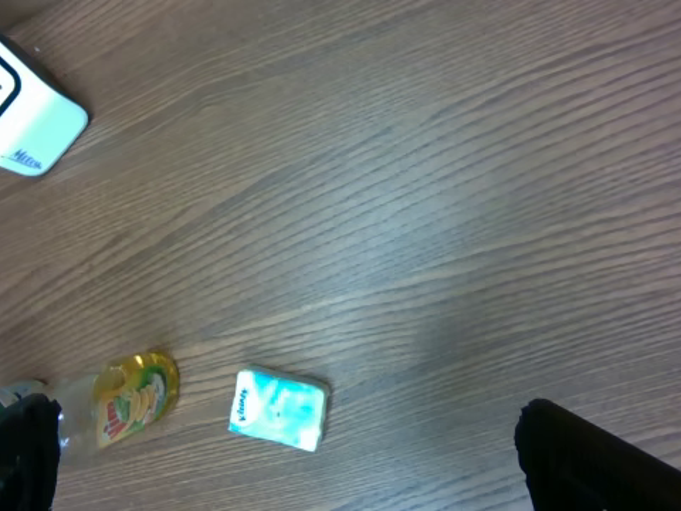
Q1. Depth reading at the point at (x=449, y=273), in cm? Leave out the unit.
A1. 37.7

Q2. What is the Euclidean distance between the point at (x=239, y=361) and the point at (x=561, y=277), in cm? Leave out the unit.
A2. 27.0

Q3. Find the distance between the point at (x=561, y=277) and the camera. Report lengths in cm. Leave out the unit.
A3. 36.5

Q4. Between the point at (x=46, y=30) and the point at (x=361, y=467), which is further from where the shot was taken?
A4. point at (x=46, y=30)

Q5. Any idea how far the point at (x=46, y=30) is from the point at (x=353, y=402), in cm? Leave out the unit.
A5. 47.6

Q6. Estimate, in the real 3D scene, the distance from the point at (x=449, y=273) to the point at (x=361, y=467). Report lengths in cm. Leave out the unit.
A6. 17.4

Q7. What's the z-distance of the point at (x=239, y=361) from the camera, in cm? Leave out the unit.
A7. 39.9

